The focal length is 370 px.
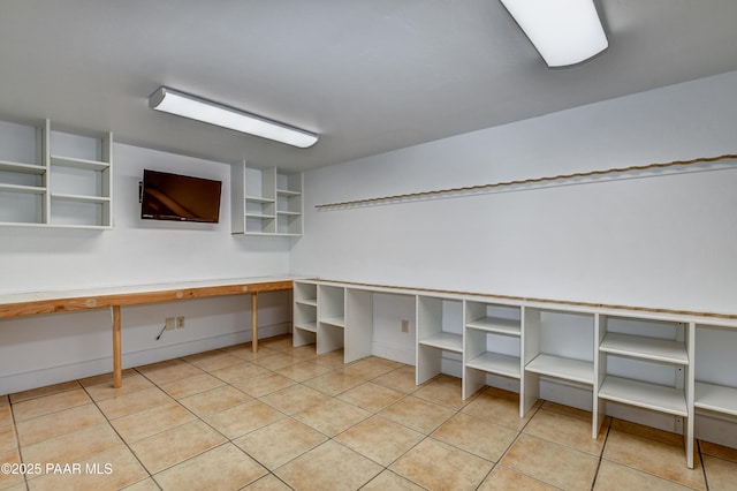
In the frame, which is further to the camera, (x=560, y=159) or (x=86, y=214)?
(x=86, y=214)

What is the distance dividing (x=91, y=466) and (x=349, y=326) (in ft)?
7.87

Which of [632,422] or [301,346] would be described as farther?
[301,346]

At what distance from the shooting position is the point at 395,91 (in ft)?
8.39

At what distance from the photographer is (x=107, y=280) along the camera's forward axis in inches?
146

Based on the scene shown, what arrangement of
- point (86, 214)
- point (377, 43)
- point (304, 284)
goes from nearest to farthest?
point (377, 43) → point (86, 214) → point (304, 284)

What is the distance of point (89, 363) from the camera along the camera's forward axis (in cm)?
362

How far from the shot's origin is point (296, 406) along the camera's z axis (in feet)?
9.65

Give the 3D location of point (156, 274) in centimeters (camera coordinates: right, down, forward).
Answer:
(-237, 33, 408)

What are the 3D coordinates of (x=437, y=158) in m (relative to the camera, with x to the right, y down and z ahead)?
(0.70, -0.89, 3.73)

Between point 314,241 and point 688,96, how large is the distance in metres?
3.99

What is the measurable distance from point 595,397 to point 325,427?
73.6 inches

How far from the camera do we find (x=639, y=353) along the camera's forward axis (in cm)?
232

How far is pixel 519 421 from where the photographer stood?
107 inches

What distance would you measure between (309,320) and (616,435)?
333 cm

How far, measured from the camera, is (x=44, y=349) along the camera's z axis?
3.38m

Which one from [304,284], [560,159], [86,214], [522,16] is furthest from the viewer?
[304,284]

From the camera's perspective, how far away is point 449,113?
2977mm

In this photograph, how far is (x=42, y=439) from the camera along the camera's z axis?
2.45 meters

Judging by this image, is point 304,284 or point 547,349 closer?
point 547,349

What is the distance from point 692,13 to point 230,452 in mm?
3414

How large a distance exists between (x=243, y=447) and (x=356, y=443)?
72 centimetres

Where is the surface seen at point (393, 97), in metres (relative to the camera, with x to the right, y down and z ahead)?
(0.18, -1.07, 2.65)
